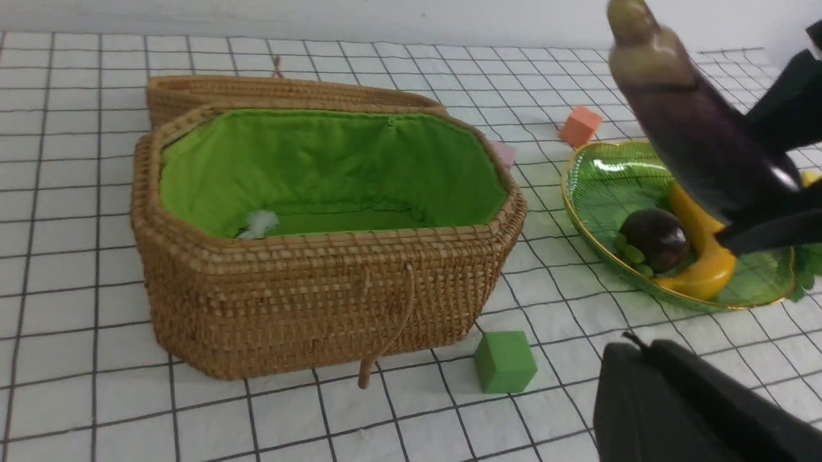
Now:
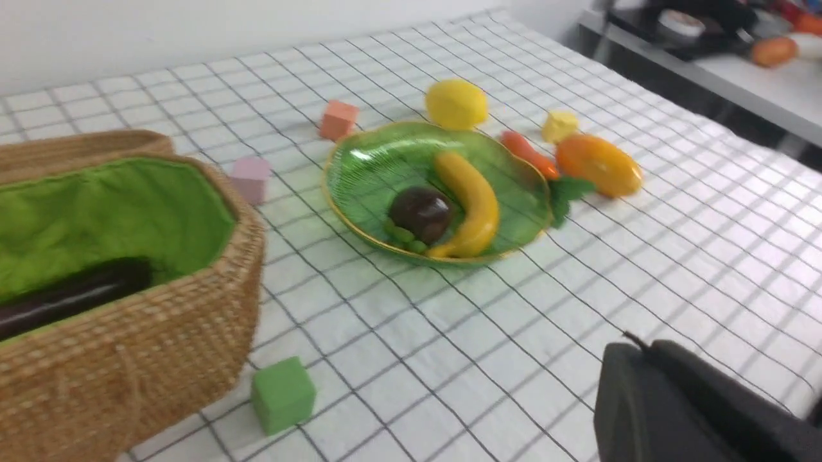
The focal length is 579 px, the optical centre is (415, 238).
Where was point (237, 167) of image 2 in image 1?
hidden
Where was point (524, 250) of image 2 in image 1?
[753, 312]
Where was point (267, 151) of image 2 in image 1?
[510, 141]
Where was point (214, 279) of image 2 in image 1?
[486, 236]
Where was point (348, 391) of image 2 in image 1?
[557, 384]
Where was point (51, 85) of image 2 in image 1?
[341, 38]
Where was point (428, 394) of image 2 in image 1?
hidden
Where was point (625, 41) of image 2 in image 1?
out of view
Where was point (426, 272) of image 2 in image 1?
[647, 300]
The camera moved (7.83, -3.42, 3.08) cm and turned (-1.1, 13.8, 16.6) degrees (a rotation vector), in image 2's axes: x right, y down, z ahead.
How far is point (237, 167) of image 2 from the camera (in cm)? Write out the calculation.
Match in image 1: hidden, so can't triangulate
Estimated depth ≈ 58.5 cm
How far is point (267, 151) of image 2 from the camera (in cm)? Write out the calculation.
Match in image 1: (510, 141)
Lens distortion: small
With the camera's turn undone = (510, 141) rotated by (1.1, -13.8, -16.6) degrees = (338, 127)
Parallax in x = 338 − 267 = 71 px
Pixels from centre = 338 − 415 = -77 px
Depth = (focal length × move right − pixels from centre × move ahead) ÷ parallax = (579 × 7.83 − (-77) × 3.08) ÷ 71 = (4533.57 − (-237.16)) ÷ 71 = 4770.73 ÷ 71 = 67.2 cm
